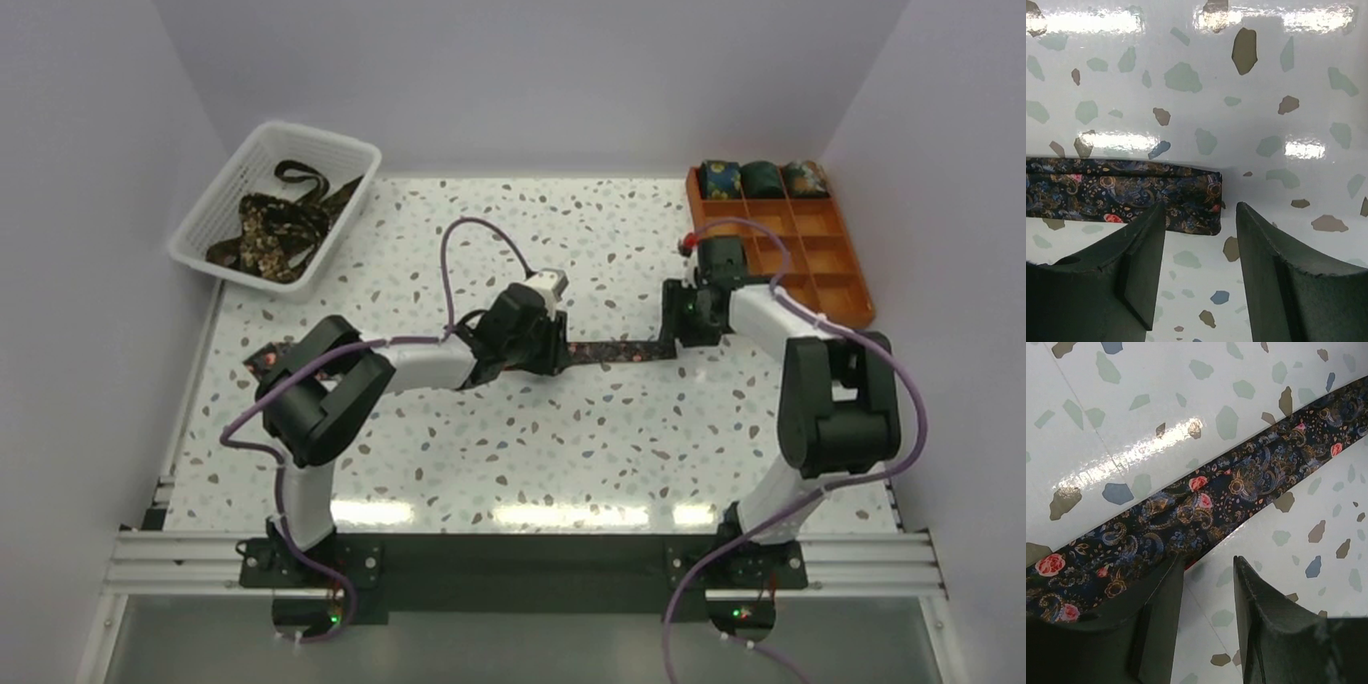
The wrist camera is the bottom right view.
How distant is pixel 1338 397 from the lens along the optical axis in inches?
7.64

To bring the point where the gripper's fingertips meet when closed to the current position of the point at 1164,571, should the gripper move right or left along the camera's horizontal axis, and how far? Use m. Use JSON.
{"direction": "left", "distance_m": 0.019}

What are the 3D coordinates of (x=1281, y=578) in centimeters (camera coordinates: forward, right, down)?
(18.9, 5.9, 4.6)

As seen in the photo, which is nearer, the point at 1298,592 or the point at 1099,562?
the point at 1099,562

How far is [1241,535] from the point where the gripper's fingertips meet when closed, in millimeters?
39

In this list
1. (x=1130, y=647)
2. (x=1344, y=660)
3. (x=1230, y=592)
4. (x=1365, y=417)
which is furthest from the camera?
(x=1365, y=417)

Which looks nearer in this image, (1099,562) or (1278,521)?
(1099,562)

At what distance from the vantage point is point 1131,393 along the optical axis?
0.506 feet

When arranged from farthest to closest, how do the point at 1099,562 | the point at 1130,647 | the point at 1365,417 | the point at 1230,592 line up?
the point at 1365,417 > the point at 1230,592 > the point at 1099,562 > the point at 1130,647

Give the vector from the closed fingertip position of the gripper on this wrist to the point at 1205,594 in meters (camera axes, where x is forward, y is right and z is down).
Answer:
(0.022, -0.001, 0.024)

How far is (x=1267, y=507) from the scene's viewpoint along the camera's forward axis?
18.4cm

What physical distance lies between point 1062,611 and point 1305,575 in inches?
6.09

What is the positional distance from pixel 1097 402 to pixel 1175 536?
81 millimetres

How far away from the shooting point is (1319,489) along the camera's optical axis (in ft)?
0.65

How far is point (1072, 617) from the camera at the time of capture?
0.14 metres

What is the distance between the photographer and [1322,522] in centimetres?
20.0

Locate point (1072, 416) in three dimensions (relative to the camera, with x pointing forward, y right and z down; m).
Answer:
(0.146, -0.062, -0.049)

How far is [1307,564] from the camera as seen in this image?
0.644 feet

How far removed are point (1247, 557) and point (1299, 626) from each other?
11.9cm

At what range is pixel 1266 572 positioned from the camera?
18.4 cm

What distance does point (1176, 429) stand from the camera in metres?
0.16

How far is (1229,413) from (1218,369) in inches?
1.06

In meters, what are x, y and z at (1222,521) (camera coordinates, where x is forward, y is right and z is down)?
(0.162, 0.015, 0.005)

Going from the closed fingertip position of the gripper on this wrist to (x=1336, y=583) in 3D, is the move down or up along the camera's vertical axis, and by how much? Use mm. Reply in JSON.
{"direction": "down", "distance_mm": 30}

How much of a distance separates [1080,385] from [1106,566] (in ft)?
0.30

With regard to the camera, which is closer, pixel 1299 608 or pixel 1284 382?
pixel 1299 608

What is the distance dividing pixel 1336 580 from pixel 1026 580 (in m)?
0.20
